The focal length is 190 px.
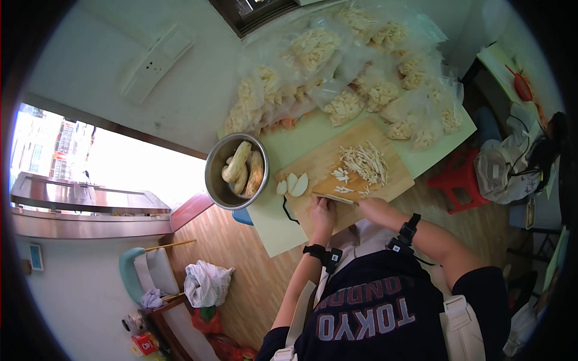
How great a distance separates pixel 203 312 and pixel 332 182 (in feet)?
5.937

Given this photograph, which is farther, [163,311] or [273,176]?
[163,311]

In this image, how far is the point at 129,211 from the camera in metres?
1.599

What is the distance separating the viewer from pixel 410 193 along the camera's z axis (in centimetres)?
105.5

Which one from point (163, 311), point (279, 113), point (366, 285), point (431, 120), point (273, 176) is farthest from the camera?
point (163, 311)

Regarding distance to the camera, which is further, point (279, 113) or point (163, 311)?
point (163, 311)

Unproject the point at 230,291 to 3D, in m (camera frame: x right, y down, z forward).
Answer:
(-0.571, 0.978, 1.413)

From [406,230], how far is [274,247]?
0.433 meters

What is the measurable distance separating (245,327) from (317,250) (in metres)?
1.589

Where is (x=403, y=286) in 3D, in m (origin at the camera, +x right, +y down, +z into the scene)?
(0.167, 0.158, 0.214)

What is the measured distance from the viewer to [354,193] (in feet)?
1.809

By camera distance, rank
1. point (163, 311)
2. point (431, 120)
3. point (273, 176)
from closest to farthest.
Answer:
point (431, 120) < point (273, 176) < point (163, 311)

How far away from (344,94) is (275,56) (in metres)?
0.261

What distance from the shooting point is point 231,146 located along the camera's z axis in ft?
2.243

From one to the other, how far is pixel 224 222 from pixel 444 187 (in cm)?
169.2

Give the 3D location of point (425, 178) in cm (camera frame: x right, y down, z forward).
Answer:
(86.9, -3.4, 99.2)

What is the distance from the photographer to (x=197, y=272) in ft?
3.988

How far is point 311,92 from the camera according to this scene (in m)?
0.507

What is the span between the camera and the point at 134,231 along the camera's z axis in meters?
1.524

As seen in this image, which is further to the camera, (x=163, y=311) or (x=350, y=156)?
(x=163, y=311)

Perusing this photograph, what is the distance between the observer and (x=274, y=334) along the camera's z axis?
10.21 inches

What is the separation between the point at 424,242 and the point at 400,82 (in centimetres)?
54.3

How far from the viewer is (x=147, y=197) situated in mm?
1856
